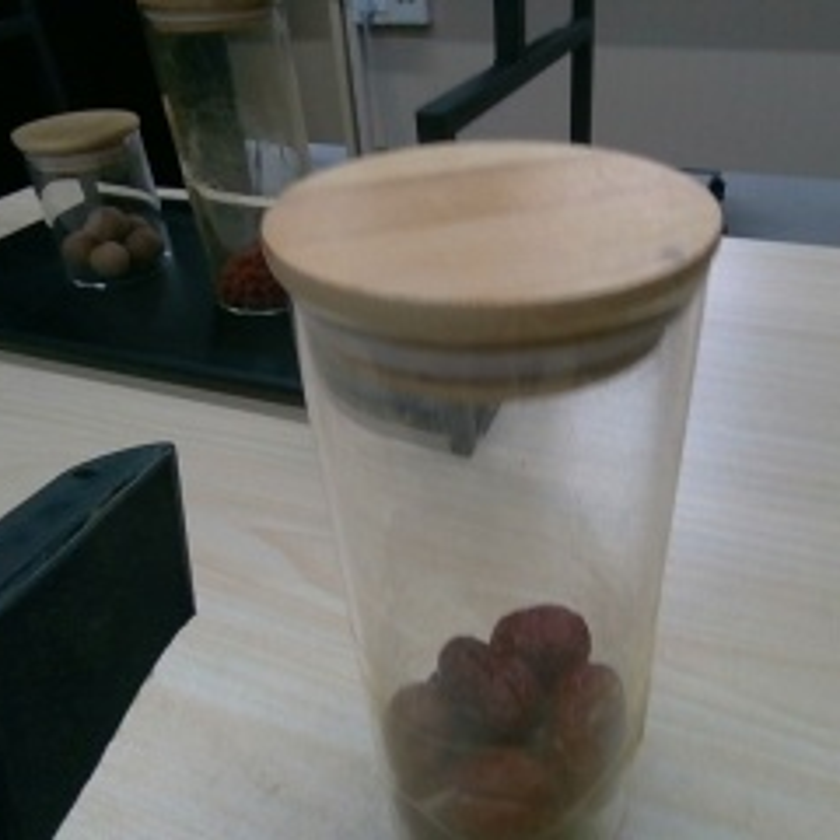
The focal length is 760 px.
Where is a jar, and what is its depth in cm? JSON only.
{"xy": [215, 40], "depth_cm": 33.8}
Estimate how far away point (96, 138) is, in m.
0.409
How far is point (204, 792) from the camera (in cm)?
20.5
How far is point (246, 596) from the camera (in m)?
0.261
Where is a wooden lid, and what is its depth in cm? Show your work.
Position in the image: (453, 243)
Opposite edges: (264, 243), (715, 243)
Size in the image = 715 - 264 = 451 px
Real size ~ 6.2 cm
Depth = focal length * real size / size in the image = 760 * 6.2 / 451 = 10.4 cm
